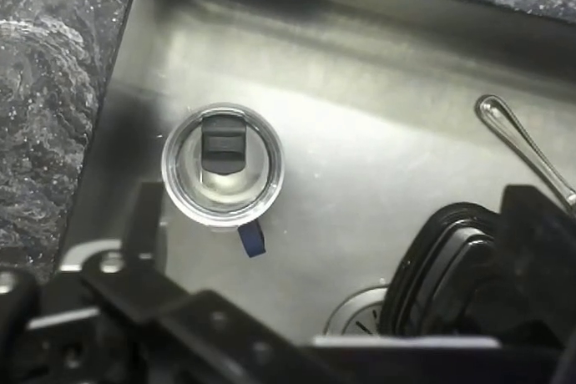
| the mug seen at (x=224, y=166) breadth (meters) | 0.088 |
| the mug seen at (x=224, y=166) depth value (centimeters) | 43.6 |
